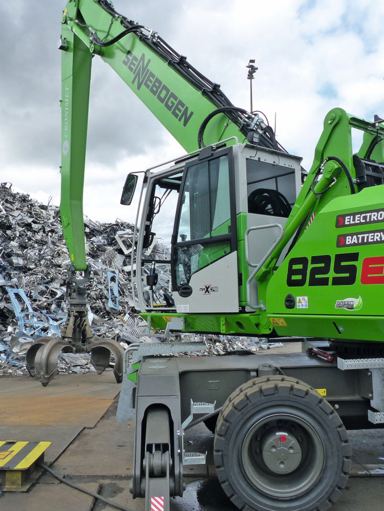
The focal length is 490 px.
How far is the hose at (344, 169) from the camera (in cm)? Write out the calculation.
Opposite edges: (328, 156), (355, 192)
Physical span ≈ 43.2 cm
Span in pixels = √((355 - 328)² + (192 - 156)²) = 45 px
Depth = focal length · physical span / span in pixels = 490 · 43.2 / 45 = 470.4 cm
